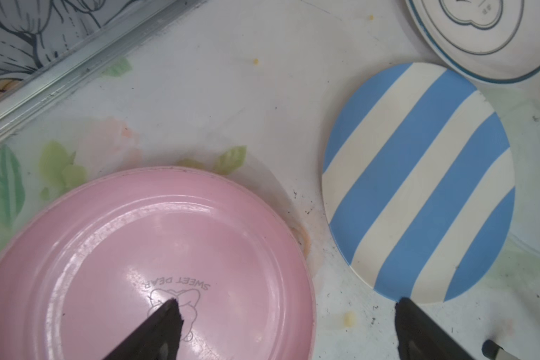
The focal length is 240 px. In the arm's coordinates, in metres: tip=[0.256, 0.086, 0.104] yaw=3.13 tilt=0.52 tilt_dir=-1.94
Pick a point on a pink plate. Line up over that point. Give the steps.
Pink plate: pixel (142, 253)
Where the gripper would land: (267, 249)
Gap right in the image ≈ -0.089 m
Gap up in the image ≈ 0.003 m
Image right, in the arm's axes = (cos(yaw), sin(yaw)) = (cos(3.13), sin(3.13)) = (-1.000, 0.012)
Image up, in the arm's axes = (-sin(yaw), cos(yaw)) = (-0.012, -1.000)
Move = gap right · image right + gap up · image up = -0.089 · (-1.000, 0.012) + 0.003 · (-0.012, -1.000) = (0.089, -0.004) m
Target = tip + move = (0.256, 0.086) + (0.089, -0.004) = (0.345, 0.082) m
Distance to move = √(0.089² + (-0.004)²) = 0.089 m
Lined up already (within 0.02 m)? 0.089 ≥ 0.02, so no
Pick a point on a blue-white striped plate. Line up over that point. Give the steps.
Blue-white striped plate: pixel (421, 179)
Where the gripper would land: (267, 249)
Gap right in the image ≈ 0.143 m
Gap up in the image ≈ 0.053 m
Image right, in the arm's axes = (cos(yaw), sin(yaw)) = (cos(3.13), sin(3.13)) = (-1.000, 0.012)
Image up, in the arm's axes = (-sin(yaw), cos(yaw)) = (-0.012, -1.000)
Move = gap right · image right + gap up · image up = 0.143 · (-1.000, 0.012) + 0.053 · (-0.012, -1.000) = (-0.144, -0.051) m
Target = tip + move = (0.256, 0.086) + (-0.144, -0.051) = (0.112, 0.035) m
Distance to move = √((-0.144)² + (-0.051)²) = 0.153 m
Lined up already (within 0.02 m)? 0.153 ≥ 0.02, so no
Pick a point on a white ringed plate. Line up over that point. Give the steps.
White ringed plate: pixel (487, 25)
Where the gripper would land: (267, 249)
Gap right in the image ≈ 0.225 m
Gap up in the image ≈ 0.199 m
Image right, in the arm's axes = (cos(yaw), sin(yaw)) = (cos(3.13), sin(3.13)) = (-1.000, 0.012)
Image up, in the arm's axes = (-sin(yaw), cos(yaw)) = (-0.012, -1.000)
Move = gap right · image right + gap up · image up = 0.225 · (-1.000, 0.012) + 0.199 · (-0.012, -1.000) = (-0.227, -0.196) m
Target = tip + move = (0.256, 0.086) + (-0.227, -0.196) = (0.029, -0.110) m
Distance to move = √((-0.227)² + (-0.196)²) = 0.300 m
Lined up already (within 0.02 m)? 0.300 ≥ 0.02, so no
